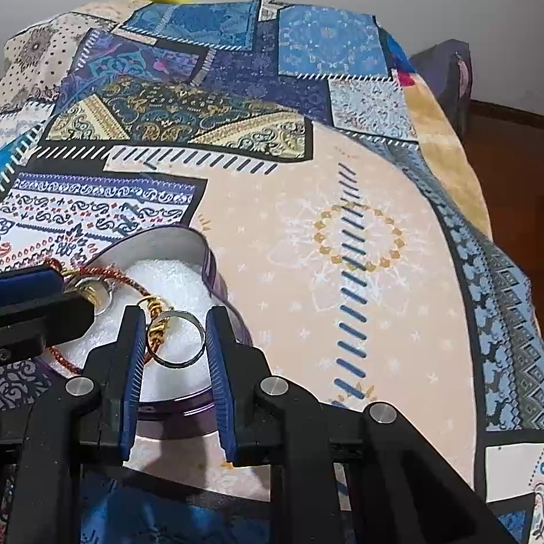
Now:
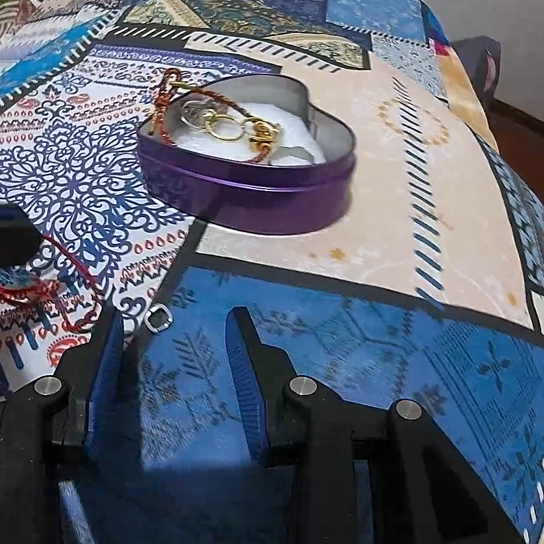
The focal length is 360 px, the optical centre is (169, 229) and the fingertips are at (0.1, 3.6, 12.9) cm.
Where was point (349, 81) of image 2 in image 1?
[283, 187]
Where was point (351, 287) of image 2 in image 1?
[236, 503]
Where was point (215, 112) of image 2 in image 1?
[110, 287]
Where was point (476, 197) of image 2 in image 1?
[428, 337]
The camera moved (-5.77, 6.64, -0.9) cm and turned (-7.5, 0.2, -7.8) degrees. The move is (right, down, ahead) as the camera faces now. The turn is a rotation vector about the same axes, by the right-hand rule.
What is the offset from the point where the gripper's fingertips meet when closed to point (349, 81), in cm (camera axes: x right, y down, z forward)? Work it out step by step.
Same point in image 1: (283, 187)
Lens distortion: too large to triangulate
Depth ≈ 23.5 cm
Right of the camera ≈ 13.9 cm
Down from the camera ≈ -11.4 cm
Offset = (right, down, depth) - fingertips = (13.9, -11.4, 23.5) - (0.1, 3.6, 12.9) = (13.8, -15.0, 10.6) cm
Between the fingers? no
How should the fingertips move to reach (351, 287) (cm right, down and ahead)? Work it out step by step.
Same point in image 1: (236, 503)
Lens distortion: too large to triangulate
Depth ≈ 12.4 cm
Right of the camera ≈ 7.0 cm
Down from the camera ≈ 2.2 cm
Offset = (right, down, depth) - fingertips = (7.0, 2.2, 12.4) - (0.1, 3.6, 12.9) = (6.9, -1.4, -0.5) cm
Between the fingers? no
